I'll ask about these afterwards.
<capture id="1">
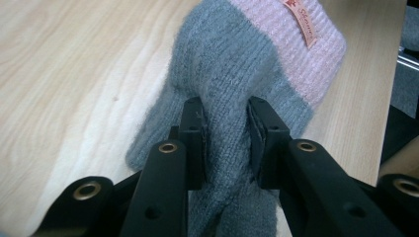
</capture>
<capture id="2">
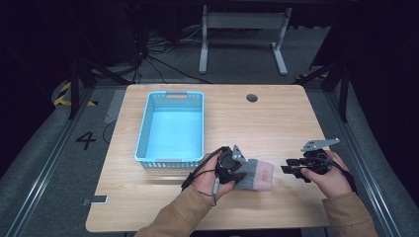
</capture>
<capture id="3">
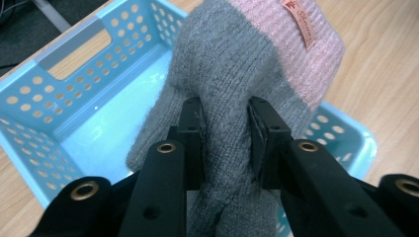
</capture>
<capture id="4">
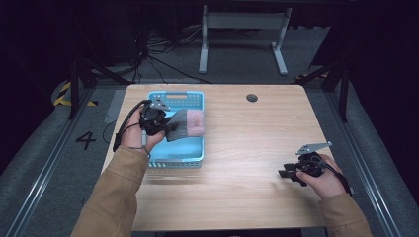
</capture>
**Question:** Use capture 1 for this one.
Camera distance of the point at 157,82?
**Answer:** The camera is 7.9 inches from the point at 157,82.

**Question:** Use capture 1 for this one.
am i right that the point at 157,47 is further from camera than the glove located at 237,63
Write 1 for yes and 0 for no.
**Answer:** 1

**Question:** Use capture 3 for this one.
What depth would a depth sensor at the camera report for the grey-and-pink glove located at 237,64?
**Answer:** Roughly 3.9 inches.

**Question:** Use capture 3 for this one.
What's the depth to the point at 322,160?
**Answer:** The depth is 2.6 inches.

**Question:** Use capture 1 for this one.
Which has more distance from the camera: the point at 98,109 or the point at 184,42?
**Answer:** The point at 98,109 is the farther one.

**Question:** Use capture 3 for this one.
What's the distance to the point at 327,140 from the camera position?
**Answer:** Depth: 7.9 inches.

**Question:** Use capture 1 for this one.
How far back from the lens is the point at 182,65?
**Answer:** 4.3 inches or so.

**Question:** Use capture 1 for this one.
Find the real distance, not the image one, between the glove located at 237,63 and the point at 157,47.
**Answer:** Looks like 5.6 inches.

